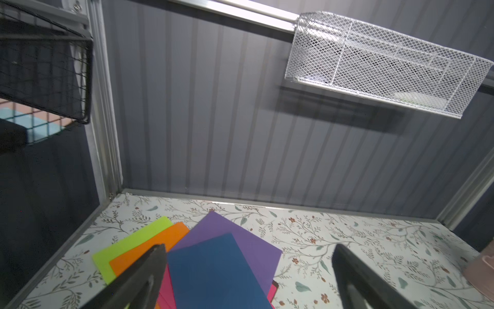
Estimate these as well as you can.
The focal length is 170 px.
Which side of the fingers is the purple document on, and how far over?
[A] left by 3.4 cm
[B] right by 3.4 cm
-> [B] right by 3.4 cm
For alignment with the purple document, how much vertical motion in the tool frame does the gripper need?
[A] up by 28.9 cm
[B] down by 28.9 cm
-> [B] down by 28.9 cm
